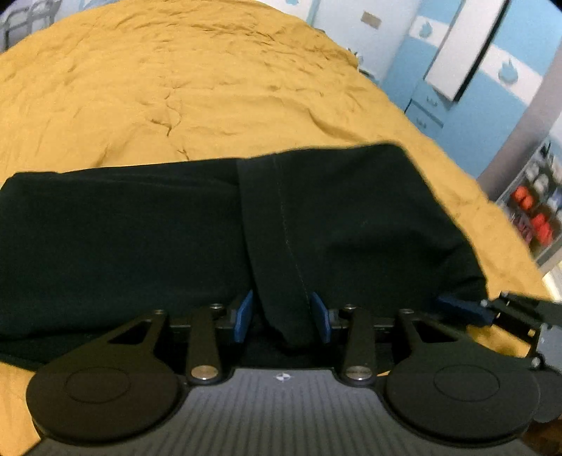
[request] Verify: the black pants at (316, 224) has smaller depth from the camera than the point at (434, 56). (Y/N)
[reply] Y
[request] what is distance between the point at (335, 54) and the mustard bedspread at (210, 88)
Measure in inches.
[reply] Looks like 35.5 inches.
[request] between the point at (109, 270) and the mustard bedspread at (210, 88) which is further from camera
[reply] The mustard bedspread at (210, 88) is deeper.
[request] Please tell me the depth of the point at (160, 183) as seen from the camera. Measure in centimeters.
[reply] About 17.4 centimeters.
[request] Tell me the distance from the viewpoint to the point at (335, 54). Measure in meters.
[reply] About 0.977 meters from the camera.
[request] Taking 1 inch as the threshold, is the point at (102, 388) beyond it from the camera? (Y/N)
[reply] Y
